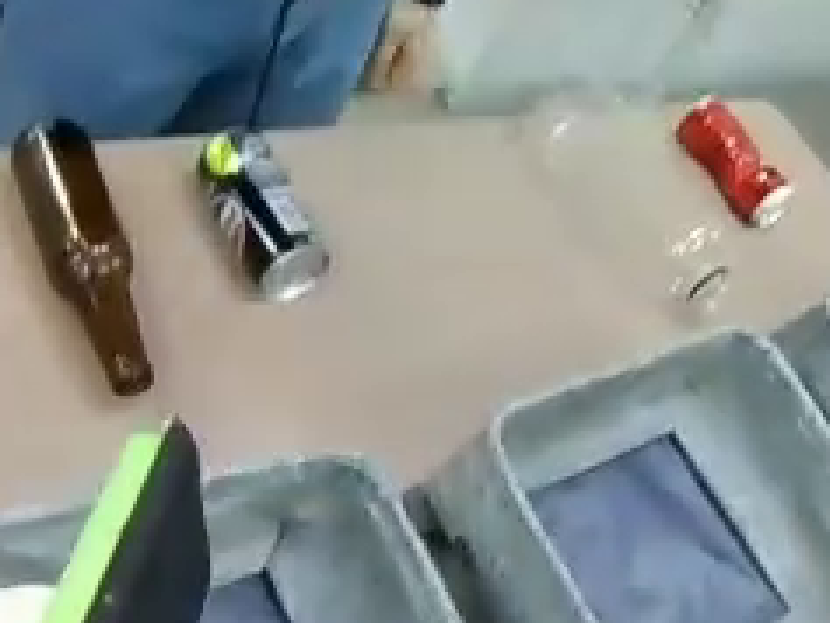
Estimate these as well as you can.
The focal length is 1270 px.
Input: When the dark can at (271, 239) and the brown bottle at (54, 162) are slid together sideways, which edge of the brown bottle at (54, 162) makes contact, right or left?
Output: right
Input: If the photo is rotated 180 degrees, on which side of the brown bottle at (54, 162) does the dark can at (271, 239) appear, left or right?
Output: left
